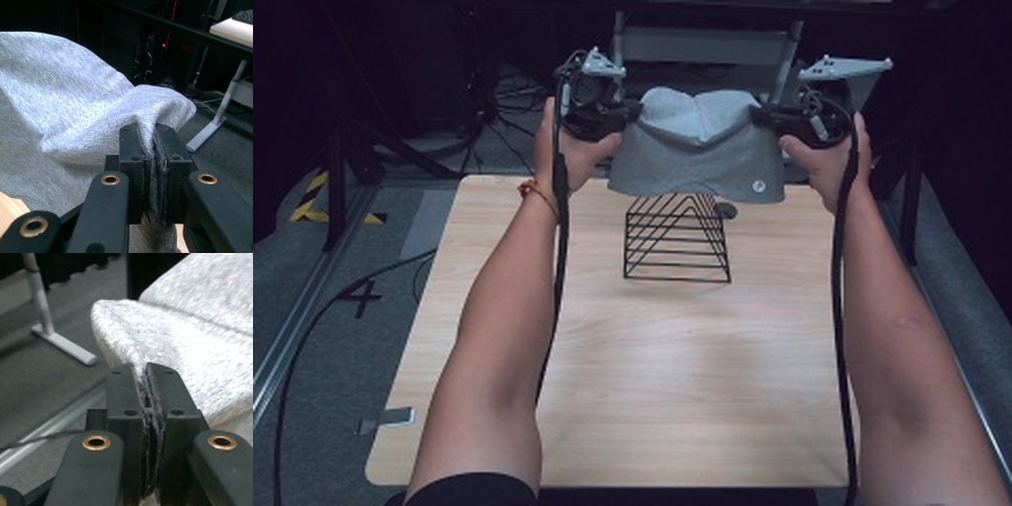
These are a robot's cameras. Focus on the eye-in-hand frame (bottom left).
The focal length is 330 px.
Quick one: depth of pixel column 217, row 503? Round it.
7cm
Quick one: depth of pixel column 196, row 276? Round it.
19cm
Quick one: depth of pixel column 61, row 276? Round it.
237cm
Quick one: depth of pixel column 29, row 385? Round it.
156cm
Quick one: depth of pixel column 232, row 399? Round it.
15cm
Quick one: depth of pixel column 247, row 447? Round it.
8cm
